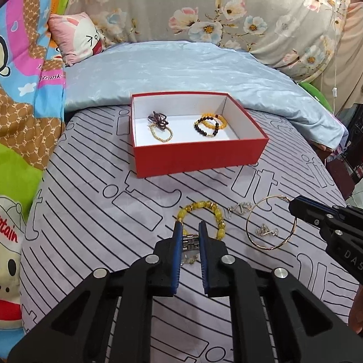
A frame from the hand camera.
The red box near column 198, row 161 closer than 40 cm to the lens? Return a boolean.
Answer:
True
